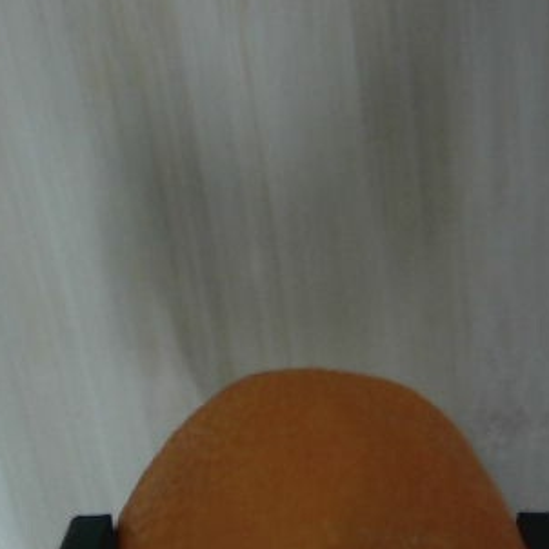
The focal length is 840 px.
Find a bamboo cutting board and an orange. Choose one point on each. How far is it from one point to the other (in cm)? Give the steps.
Bamboo cutting board: at (448, 119), depth ≈ 20.8 cm
Orange: at (319, 531), depth ≈ 11.3 cm
Offset across the image ≈ 8.1 cm
Depth offset = 20.8 − 11.3 = 9.5 cm
Distance = √(offset across the image² + depth offset²) = √(8.1² + 9.5²) = 12.5 cm
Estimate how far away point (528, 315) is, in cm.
22.3
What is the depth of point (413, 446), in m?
0.128
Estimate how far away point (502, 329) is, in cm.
22.5
